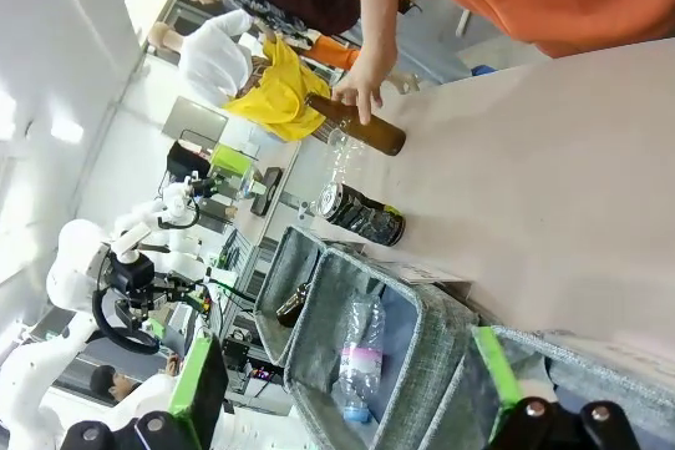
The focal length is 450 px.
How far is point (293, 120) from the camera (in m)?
2.541
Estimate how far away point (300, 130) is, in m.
2.594
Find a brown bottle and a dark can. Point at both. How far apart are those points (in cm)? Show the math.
Brown bottle: at (382, 135), depth ≈ 79.2 cm
Dark can: at (344, 206), depth ≈ 63.7 cm
Gap in the image plane ≈ 15.2 cm
Depth gap = 79.2 − 63.7 = 15.5 cm
Straight-line distance = √(gap in the image plane² + depth gap²) = √(15.2² + 15.5²) = 21.7 cm
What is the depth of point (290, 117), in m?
2.531
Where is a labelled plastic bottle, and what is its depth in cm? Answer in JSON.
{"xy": [363, 349], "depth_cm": 56.3}
